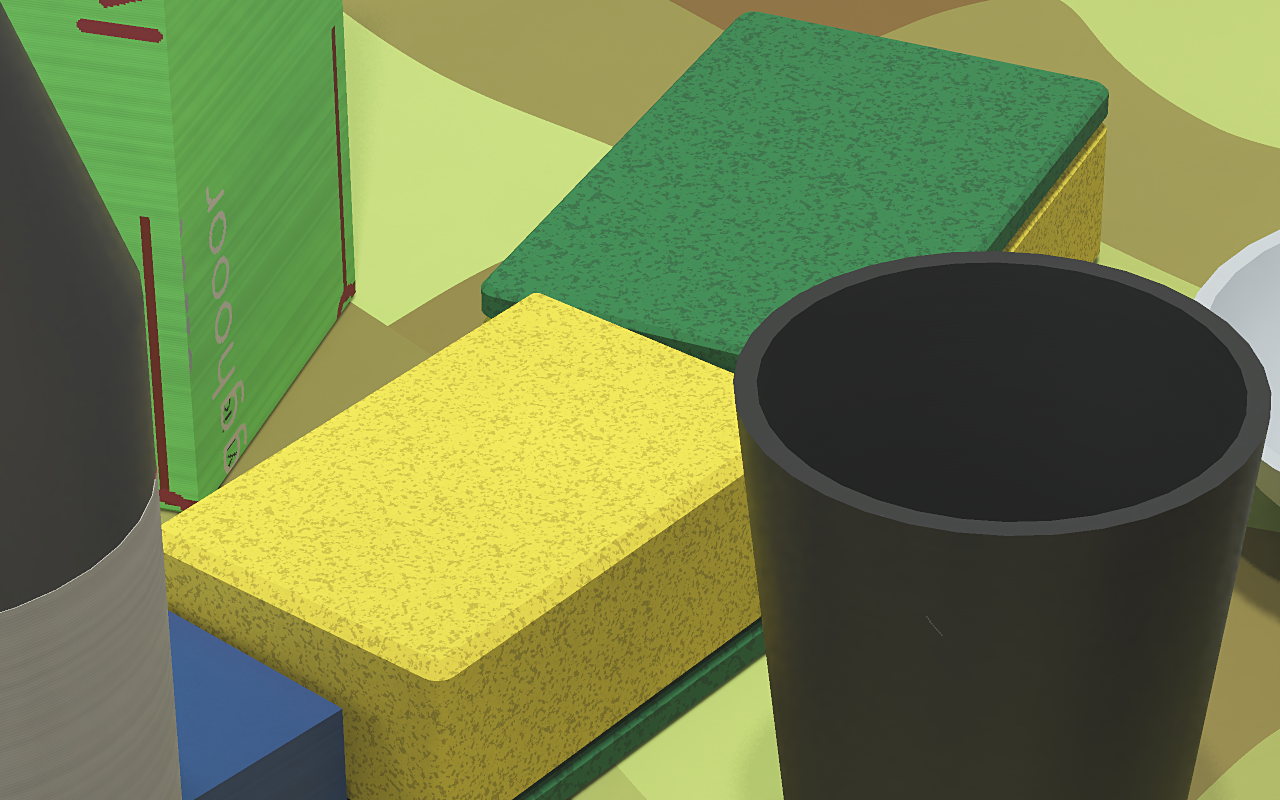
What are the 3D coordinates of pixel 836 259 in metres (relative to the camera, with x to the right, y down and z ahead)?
(0.031, -0.022, 0.703)

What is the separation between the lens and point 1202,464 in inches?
22.76

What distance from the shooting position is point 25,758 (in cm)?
49.1

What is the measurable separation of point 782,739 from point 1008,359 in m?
0.060

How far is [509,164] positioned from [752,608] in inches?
6.32

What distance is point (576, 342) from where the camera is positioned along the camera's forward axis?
675 millimetres

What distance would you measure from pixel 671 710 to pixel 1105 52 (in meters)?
0.228

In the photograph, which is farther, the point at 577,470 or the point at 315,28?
the point at 315,28

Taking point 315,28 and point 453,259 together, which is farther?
point 453,259

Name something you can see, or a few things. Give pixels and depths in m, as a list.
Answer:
- sponge (493, 558): 0.626 m

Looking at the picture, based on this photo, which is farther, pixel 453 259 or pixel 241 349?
pixel 453 259

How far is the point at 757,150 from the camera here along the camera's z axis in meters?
0.734

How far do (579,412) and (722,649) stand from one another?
0.041 m

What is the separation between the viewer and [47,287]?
472 millimetres

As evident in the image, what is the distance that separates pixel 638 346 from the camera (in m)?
0.674

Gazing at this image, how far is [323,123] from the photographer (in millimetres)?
731

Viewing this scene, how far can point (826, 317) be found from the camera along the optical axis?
58.1 cm

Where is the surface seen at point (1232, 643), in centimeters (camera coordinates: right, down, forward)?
(9.0, 3.7, 67.3)
